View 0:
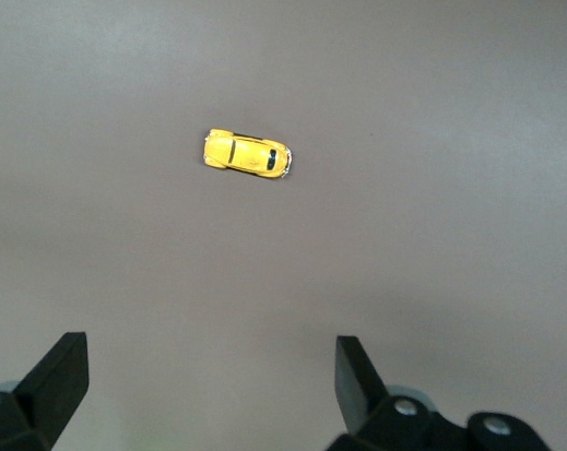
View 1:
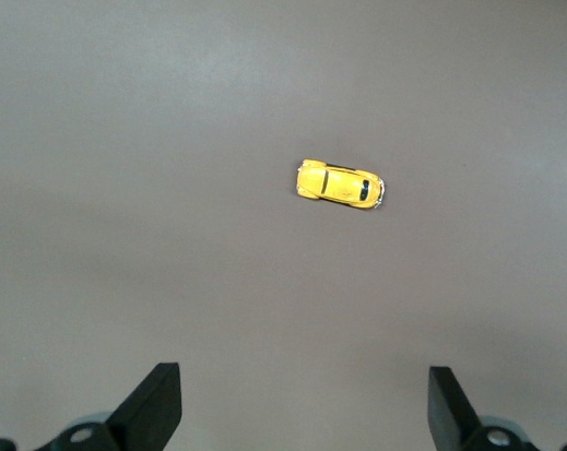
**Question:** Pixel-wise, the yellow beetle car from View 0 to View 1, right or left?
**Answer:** Right

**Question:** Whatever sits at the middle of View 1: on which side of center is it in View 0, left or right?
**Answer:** Left

